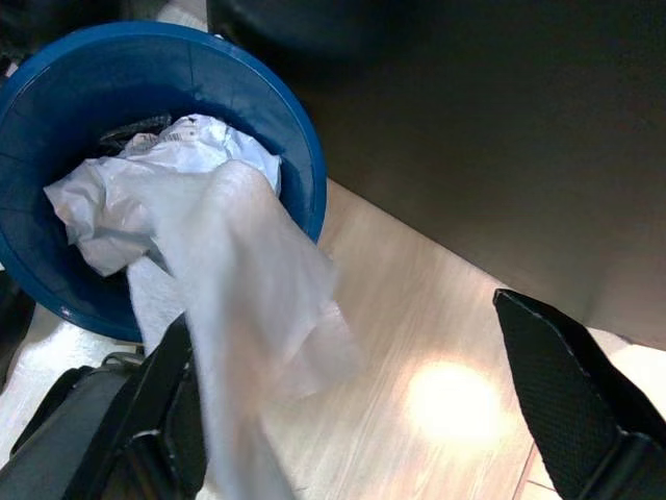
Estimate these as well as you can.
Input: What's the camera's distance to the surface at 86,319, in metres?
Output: Maybe 0.358 m.
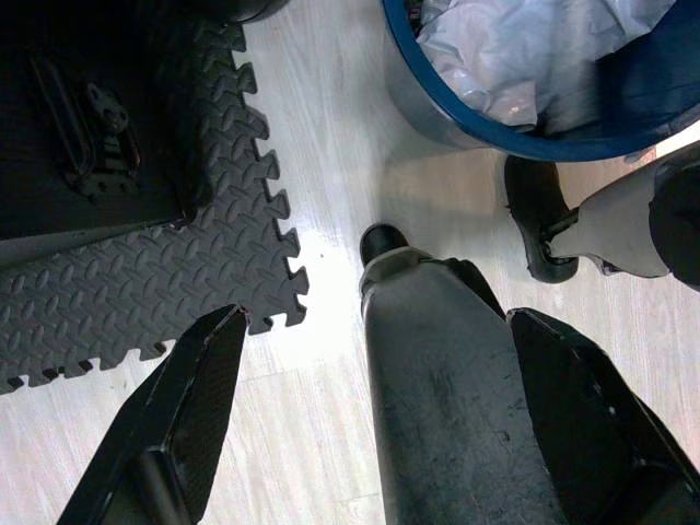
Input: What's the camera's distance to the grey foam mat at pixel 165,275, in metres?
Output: Maybe 0.584 m.
